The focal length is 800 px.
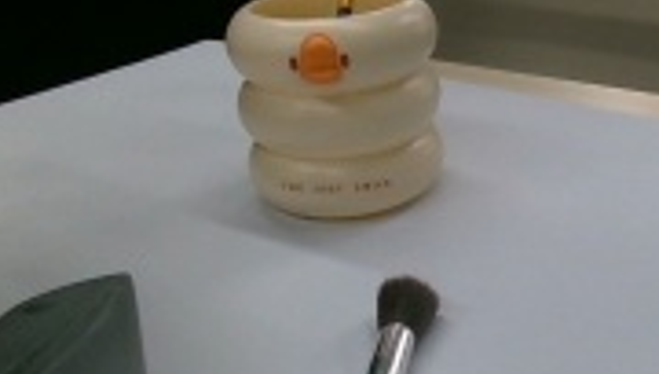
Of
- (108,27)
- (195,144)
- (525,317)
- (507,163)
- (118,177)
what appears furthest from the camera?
(108,27)

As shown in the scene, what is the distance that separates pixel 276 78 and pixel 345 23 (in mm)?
40

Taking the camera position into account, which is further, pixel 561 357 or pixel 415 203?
pixel 415 203

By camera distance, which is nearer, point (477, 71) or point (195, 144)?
point (195, 144)

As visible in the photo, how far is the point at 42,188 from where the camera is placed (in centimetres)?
48.9

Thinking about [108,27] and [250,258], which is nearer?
[250,258]

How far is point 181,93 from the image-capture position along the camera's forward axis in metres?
0.634

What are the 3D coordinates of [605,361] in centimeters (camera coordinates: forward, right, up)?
(27.0, 9.9, -6.2)

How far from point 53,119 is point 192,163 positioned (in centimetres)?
16.2

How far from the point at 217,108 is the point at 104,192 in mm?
140

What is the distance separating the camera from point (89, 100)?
0.646 metres

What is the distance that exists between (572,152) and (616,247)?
11.3 cm

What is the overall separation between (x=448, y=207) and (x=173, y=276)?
5.33 inches

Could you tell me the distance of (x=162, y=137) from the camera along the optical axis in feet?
1.791

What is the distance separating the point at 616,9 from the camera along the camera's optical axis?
1.562m

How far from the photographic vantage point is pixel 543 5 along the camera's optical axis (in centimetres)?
167.1

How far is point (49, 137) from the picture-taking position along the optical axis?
571 millimetres

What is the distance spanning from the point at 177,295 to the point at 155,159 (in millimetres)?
170

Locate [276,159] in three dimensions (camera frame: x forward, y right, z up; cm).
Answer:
(40.1, -2.4, 1.3)

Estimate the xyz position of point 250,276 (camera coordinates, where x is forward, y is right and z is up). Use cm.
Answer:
(36.2, -3.4, -4.0)

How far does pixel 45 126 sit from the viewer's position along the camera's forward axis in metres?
0.594

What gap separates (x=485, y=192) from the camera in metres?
0.409

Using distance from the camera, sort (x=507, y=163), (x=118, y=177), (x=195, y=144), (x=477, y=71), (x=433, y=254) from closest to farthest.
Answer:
(x=433, y=254)
(x=507, y=163)
(x=118, y=177)
(x=195, y=144)
(x=477, y=71)
